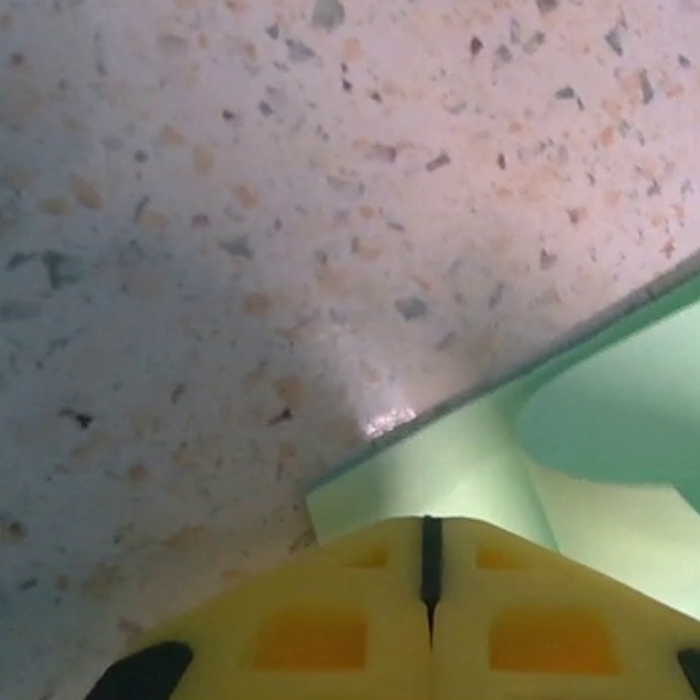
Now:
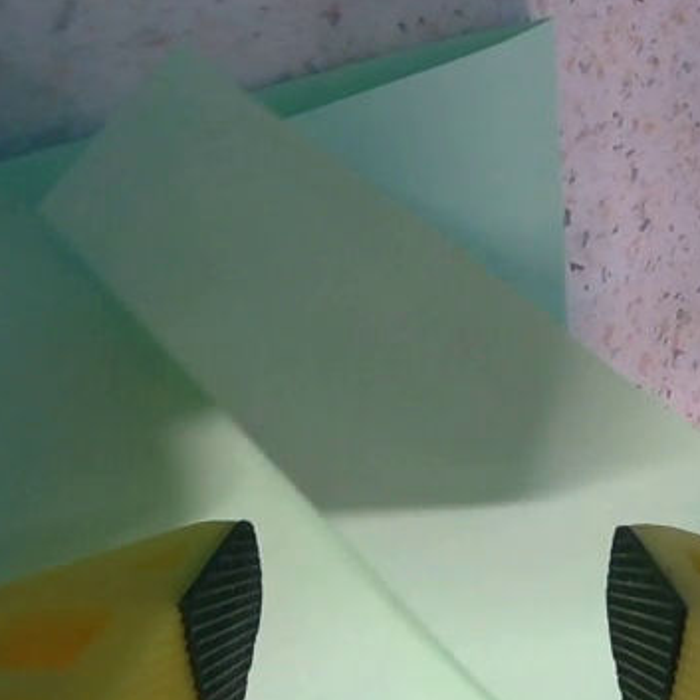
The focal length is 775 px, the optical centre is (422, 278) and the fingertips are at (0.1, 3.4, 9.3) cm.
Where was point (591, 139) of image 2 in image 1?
out of view
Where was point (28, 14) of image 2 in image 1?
[476, 299]
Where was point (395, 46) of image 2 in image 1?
out of view
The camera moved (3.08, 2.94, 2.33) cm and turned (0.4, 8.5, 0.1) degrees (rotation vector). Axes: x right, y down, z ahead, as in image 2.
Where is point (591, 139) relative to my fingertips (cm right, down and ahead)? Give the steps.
Same point in image 1: out of view, so can't triangulate
Estimated depth ≈ 13.6 cm
Right of the camera = (x - centre x) * depth / focal length = (591 - 422) * 13.6 / 775 = 3.0 cm
Down from the camera = (y - centre y) * depth / focal length = (139 - 278) * 13.6 / 775 = -2.4 cm
Offset = (right, down, depth) - fingertips = (3.0, -2.4, 13.6) - (0.1, 3.4, 9.3) = (2.9, -5.8, 4.3) cm
If I closed now, would that point be between the fingertips? no
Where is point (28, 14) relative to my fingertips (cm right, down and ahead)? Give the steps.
Same point in image 1: (476, 299)
Lens distortion: small
Without the rotation = (476, 299) rotated by (-0.4, -8.5, -0.1) degrees = (361, 304)
Disparity in x = 361 - 28 = 333 px
Pixels from centre = 361 - 422 = -61 px
Depth = (focal length * move right - pixels from centre * move ahead) / disparity = (775 * 3.08 - (-61) * 2.33) / 333 = (2387 - (-142.13)) / 333 = 2529.13 / 333 = 7.6 cm
Right of the camera = (x - centre x) * depth / focal length = (28 - 422) * 7.6 / 775 = -3.9 cm
Down from the camera = (y - centre y) * depth / focal length = (14 - 278) * 7.6 / 775 = -2.6 cm
Offset = (right, down, depth) - fingertips = (-3.9, -2.6, 7.6) - (0.1, 3.4, 9.3) = (-4.0, -6.0, -1.7) cm
If I closed now, would that point be between the fingertips? no
